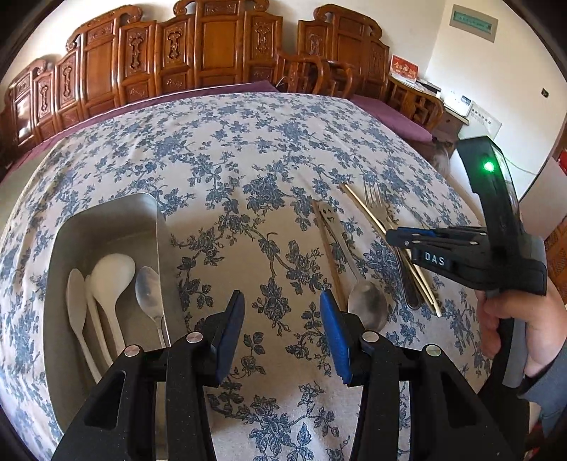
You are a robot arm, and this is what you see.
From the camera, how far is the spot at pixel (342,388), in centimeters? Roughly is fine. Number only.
14
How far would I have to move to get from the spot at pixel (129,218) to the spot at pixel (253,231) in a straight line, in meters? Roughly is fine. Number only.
0.13
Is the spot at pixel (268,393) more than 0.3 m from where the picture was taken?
No.
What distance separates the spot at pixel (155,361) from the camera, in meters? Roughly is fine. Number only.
0.07
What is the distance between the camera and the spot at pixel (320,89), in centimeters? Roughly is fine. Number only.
65
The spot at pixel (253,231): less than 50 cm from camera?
Yes.
